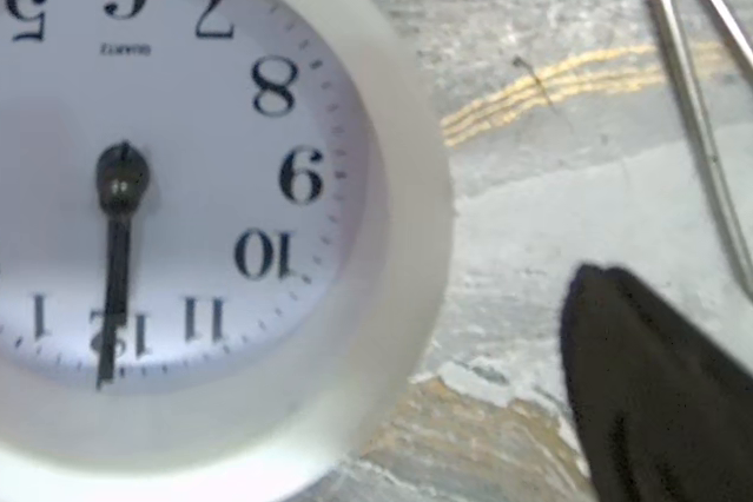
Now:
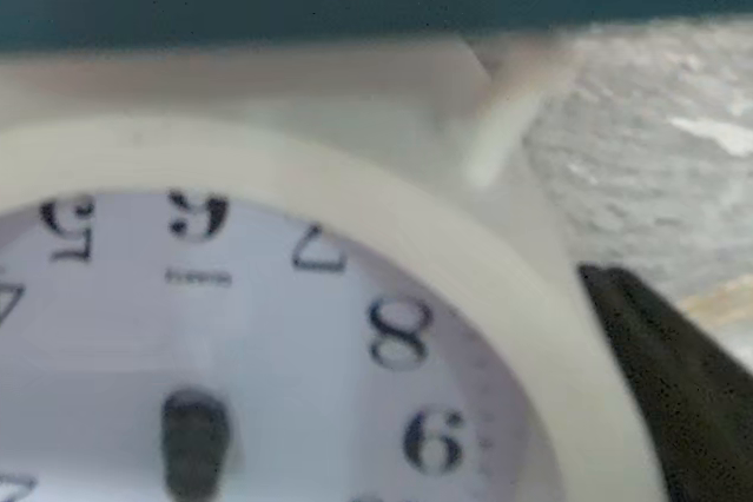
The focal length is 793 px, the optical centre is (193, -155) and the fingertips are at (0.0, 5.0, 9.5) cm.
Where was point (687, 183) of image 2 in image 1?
[436, 21]
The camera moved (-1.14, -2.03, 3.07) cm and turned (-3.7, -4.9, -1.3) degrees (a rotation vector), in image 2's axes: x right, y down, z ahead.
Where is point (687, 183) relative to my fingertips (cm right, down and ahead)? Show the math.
Same point in image 1: (436, 21)
Lens distortion: small
With the camera's turn undone = (436, 21) rotated by (3.7, 4.9, 1.3) degrees = (505, -21)
Parallax in y = -21 - 183 = -204 px
Pixels from centre = -21 - (-155) = 134 px
Depth = (focal length × move down - pixels from centre × move ahead) / parallax = (793 × (-2.03) - 134 × 3.07) / (-204) = (-1609.79 - 411.38) / (-204) = -2021.17 / (-204) = 9.9 cm
Right of the camera ≈ 6.2 cm
Down from the camera ≈ 4.0 cm
Offset = (right, down, depth) - fingertips = (6.2, 4.0, 9.9) - (0.0, 5.0, 9.5) = (6.2, -1.0, 0.4) cm
Is that point where the fingertips would close? no
